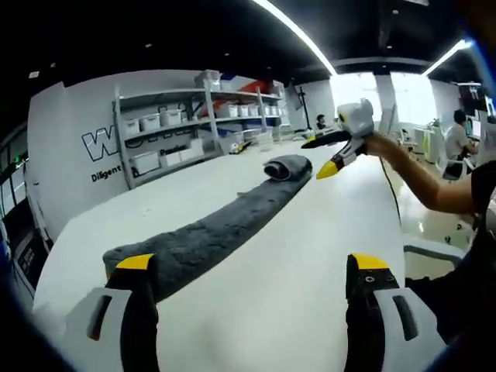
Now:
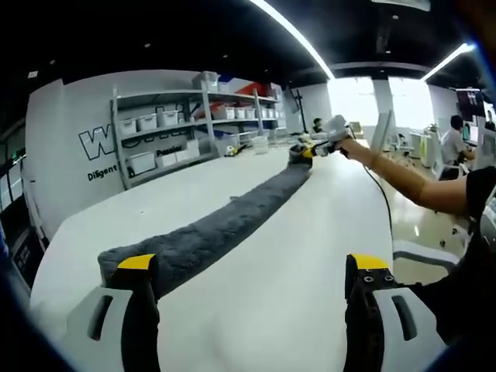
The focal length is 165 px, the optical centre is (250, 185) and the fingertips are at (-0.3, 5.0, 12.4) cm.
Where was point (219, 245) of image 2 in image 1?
[229, 240]
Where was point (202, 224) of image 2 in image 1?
[211, 220]
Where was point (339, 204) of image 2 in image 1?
[347, 200]
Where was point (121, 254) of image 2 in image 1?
[127, 253]
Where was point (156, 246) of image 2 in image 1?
[165, 243]
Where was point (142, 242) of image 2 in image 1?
[149, 239]
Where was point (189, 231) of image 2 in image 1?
[197, 227]
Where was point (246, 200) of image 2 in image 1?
[254, 195]
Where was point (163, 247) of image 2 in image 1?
[171, 244]
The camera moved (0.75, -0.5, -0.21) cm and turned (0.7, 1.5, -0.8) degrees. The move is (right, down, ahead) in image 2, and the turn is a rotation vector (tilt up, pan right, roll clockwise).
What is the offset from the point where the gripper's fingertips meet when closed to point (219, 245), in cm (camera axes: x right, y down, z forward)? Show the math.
Same point in image 1: (229, 240)
Lens distortion: small
Without the rotation = (229, 240) rotated by (-0.7, -1.5, 0.8) degrees = (224, 242)
Disparity in x = 224 - 219 = 5 px, too small to triangulate
Estimated depth ≈ 22.4 cm
Right of the camera ≈ -4.5 cm
Down from the camera ≈ 8.6 cm
From the fingertips = (right, down, depth) - fingertips = (-4.5, 8.6, 22.4) - (-0.3, 5.0, 12.4) = (-4.2, 3.6, 10.0) cm
Between the fingers? no
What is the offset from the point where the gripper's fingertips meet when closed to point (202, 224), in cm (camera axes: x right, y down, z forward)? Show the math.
Same point in image 1: (211, 220)
Lens distortion: small
Without the rotation = (211, 220) rotated by (-0.7, -1.5, 0.8) degrees = (206, 222)
Disparity in x = 206 - 202 = 4 px, too small to triangulate
Estimated depth ≈ 27.1 cm
Right of the camera ≈ -8.4 cm
Down from the camera ≈ 6.7 cm
From the fingertips = (right, down, depth) - fingertips = (-8.4, 6.7, 27.1) - (-0.3, 5.0, 12.4) = (-8.1, 1.7, 14.7) cm
Between the fingers? no
